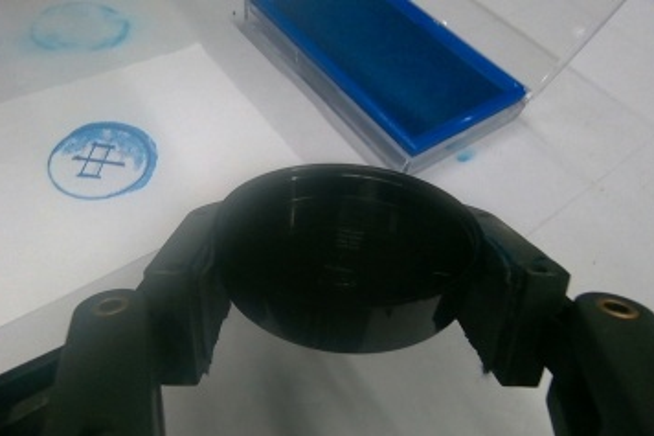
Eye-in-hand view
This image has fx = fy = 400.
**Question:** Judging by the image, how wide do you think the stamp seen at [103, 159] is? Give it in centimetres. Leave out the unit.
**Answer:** 4.2

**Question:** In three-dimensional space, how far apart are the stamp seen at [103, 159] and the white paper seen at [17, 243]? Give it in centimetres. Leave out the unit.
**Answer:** 4.6

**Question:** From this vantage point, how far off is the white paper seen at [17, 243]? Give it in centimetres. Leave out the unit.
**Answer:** 14.1

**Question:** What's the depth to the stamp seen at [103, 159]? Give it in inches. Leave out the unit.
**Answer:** 6.5

